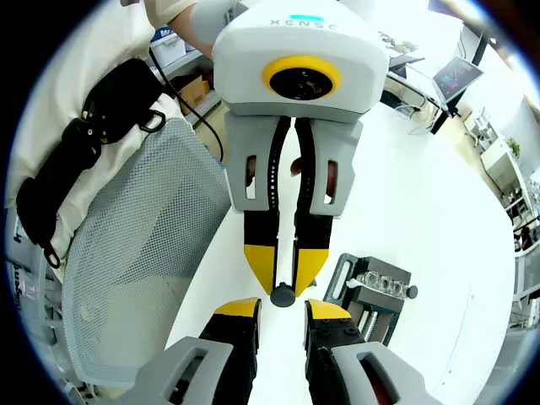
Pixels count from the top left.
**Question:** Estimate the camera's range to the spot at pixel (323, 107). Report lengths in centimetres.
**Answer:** 6.8

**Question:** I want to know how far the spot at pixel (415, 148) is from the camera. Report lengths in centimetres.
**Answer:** 35.4

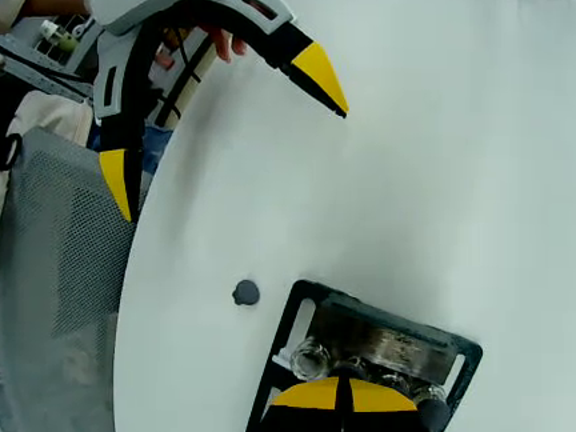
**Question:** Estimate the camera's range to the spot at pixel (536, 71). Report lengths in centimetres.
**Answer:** 15.6

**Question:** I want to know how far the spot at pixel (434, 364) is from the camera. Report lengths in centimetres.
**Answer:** 11.5

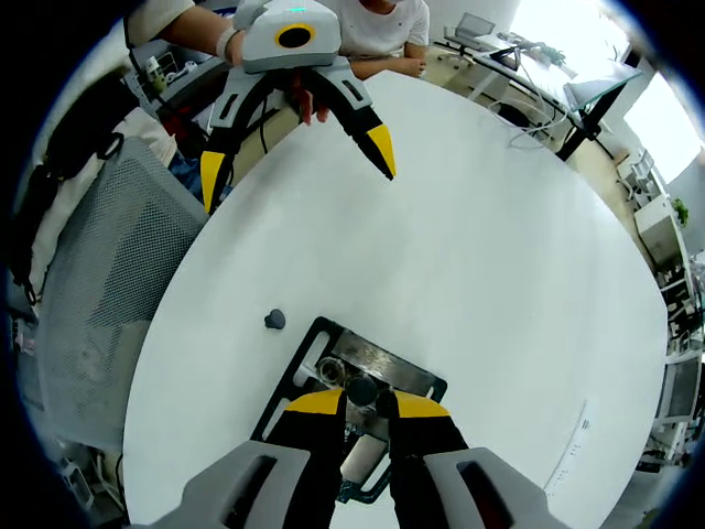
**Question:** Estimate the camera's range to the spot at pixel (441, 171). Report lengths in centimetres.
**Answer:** 27.2

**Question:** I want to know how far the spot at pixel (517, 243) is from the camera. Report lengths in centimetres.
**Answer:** 24.8

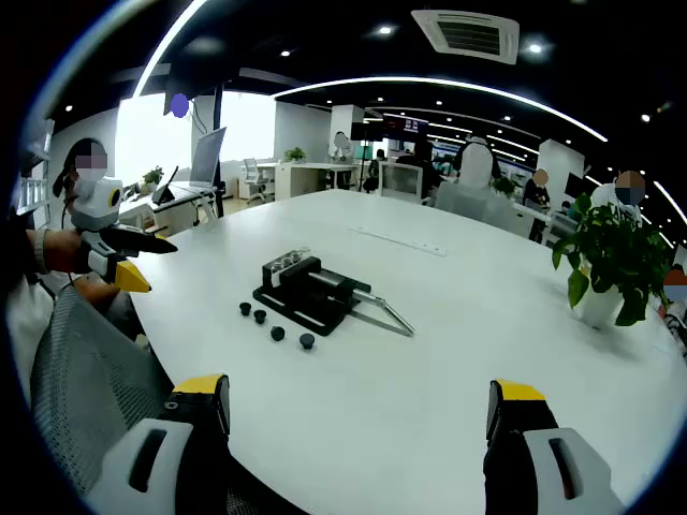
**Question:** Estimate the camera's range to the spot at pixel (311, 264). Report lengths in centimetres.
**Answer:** 36.6

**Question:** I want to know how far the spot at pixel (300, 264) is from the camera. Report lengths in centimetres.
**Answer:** 35.5

